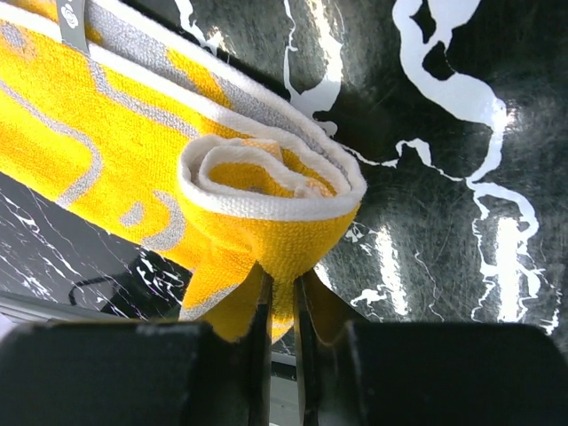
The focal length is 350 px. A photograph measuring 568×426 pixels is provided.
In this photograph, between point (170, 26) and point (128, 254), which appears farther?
point (128, 254)

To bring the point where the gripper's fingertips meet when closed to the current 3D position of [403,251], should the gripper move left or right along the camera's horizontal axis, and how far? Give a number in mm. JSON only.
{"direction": "right", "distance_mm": 50}

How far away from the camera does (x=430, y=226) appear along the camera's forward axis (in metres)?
0.131

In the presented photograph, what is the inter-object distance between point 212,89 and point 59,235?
9.12 inches

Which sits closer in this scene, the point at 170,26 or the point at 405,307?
the point at 170,26

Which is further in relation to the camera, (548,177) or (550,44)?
(548,177)

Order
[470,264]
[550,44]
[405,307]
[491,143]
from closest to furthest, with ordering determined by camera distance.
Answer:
[550,44] < [491,143] < [470,264] < [405,307]

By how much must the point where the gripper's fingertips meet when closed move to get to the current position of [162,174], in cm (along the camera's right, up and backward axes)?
(-5.6, 3.9, -1.2)

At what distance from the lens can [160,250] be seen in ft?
0.662

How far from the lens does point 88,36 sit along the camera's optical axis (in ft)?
0.415

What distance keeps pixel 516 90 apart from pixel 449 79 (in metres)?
0.017

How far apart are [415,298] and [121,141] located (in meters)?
0.154

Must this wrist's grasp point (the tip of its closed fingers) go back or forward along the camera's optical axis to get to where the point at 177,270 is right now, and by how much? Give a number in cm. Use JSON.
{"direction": "forward", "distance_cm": 8.8}

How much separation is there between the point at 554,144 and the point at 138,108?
143 millimetres

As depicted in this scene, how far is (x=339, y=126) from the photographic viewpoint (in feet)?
0.388

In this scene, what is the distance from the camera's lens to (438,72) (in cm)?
9.6

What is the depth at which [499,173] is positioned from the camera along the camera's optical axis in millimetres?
107

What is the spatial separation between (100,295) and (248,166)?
0.294 m

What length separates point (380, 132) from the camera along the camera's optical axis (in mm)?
114

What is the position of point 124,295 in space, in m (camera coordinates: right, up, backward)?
(-0.146, -0.070, -0.310)

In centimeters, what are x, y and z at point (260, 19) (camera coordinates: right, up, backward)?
(-0.8, 6.0, -10.5)

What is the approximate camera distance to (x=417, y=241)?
0.455ft

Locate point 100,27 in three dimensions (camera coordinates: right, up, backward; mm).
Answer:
(-67, 68, -123)

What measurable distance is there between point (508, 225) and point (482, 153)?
30 mm

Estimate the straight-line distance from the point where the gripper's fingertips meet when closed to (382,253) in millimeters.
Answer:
43

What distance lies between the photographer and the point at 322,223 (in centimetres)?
10.5

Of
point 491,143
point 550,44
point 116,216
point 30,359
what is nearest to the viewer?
point 30,359
